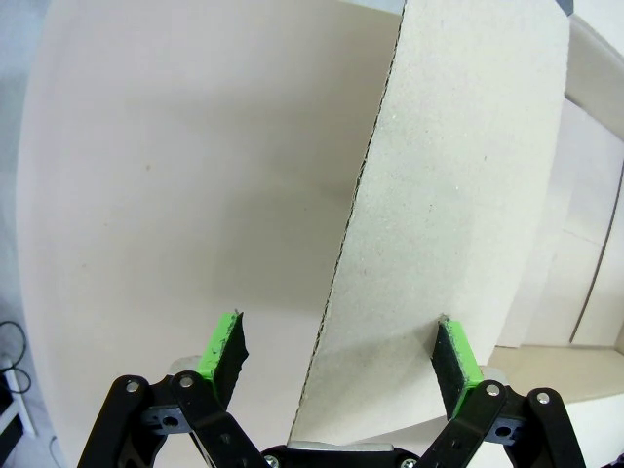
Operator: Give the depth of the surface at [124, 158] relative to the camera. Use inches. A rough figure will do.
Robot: 9 inches
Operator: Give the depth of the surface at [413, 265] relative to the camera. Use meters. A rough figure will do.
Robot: 0.13 meters
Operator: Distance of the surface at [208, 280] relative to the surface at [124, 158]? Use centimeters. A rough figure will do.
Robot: 11 centimeters
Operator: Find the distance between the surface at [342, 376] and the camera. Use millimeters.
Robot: 134 millimeters
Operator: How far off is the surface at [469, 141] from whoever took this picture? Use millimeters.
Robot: 126 millimeters
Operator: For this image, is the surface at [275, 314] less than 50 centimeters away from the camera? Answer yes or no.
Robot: yes
